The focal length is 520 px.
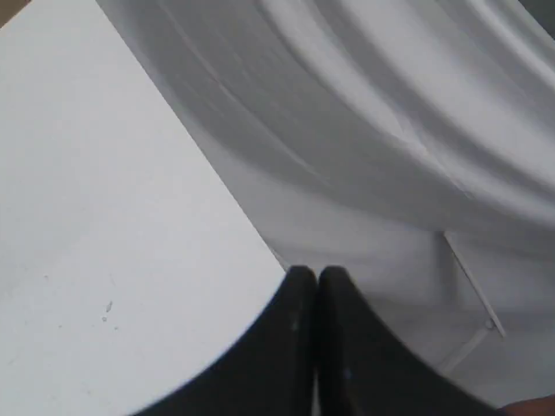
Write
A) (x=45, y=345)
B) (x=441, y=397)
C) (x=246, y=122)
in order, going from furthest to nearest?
(x=246, y=122) → (x=45, y=345) → (x=441, y=397)

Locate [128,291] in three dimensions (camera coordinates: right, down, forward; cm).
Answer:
(-10.5, 5.8, 38.6)

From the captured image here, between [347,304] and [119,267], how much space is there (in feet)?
1.056

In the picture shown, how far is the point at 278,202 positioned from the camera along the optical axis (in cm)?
100.4

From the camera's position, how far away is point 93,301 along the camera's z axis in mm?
354

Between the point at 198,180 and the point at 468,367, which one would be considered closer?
the point at 198,180

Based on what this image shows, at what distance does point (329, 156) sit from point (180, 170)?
1.441ft

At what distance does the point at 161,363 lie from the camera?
1.249ft

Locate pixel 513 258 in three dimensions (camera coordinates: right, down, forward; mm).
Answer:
(482, 104, 1057)

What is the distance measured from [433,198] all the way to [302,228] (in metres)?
0.259

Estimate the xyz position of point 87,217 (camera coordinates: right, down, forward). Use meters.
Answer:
(-0.135, 0.006, 0.388)

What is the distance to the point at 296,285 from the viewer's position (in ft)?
0.344

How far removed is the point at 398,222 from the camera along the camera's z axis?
3.357ft

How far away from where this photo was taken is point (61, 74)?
44.9 cm

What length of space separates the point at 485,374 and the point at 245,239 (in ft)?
2.889

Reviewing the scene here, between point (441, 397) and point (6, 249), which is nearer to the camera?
point (441, 397)

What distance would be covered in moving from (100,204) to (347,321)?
0.351 meters

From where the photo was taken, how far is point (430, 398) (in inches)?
2.57

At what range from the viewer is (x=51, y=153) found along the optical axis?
0.389m

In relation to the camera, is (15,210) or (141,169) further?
(141,169)

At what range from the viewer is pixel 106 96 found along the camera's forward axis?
49.2 centimetres

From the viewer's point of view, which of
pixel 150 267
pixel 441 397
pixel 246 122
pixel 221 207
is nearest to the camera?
pixel 441 397

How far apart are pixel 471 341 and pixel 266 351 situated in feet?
3.963
